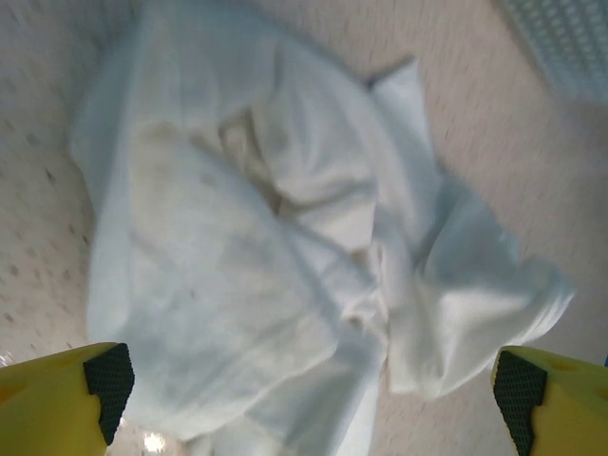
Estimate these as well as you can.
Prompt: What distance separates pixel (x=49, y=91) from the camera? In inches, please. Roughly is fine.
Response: Maybe 6 inches.

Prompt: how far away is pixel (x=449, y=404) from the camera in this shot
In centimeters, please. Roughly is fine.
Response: Close to 35 centimeters.

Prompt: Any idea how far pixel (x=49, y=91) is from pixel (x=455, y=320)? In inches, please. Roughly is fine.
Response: It's about 9 inches.

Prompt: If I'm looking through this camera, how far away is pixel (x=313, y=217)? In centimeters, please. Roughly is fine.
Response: Approximately 19 centimeters.

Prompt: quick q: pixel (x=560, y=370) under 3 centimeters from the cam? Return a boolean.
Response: False

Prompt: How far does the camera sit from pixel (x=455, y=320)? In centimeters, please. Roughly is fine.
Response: That's 21 centimeters.

